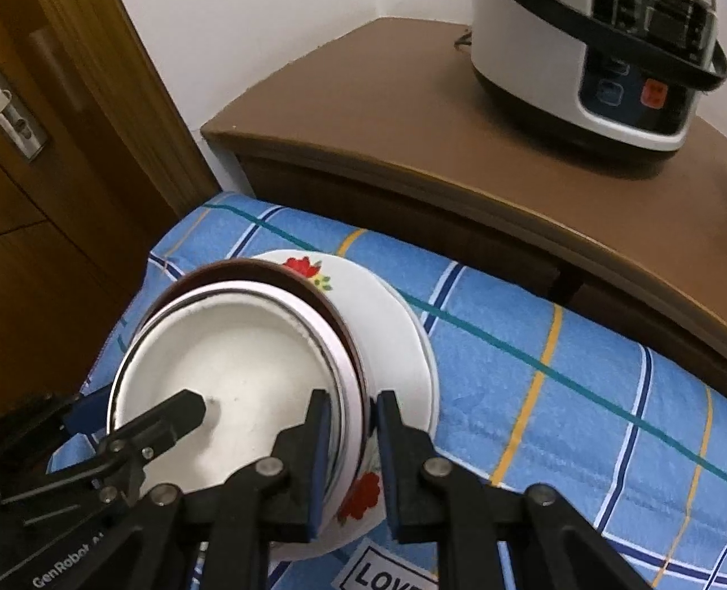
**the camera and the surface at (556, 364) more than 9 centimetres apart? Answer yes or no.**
Yes

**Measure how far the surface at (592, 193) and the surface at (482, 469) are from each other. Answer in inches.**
7.8

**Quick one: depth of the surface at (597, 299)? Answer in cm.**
21.5

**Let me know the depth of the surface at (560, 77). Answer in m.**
0.166

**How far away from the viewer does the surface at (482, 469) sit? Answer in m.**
0.167

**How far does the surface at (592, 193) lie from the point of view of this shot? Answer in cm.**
20.1

